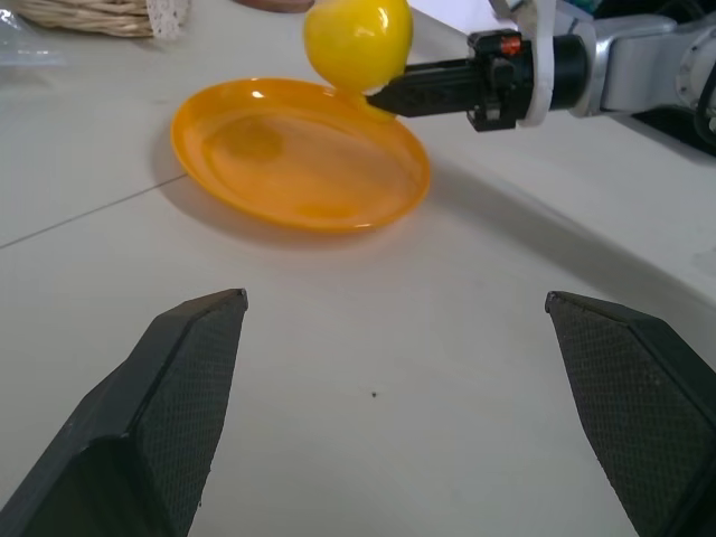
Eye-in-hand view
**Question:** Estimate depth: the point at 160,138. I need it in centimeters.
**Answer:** Depth: 32.0cm.

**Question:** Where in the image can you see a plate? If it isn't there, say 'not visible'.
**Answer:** 279,167

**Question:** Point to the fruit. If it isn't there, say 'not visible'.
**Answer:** 358,39

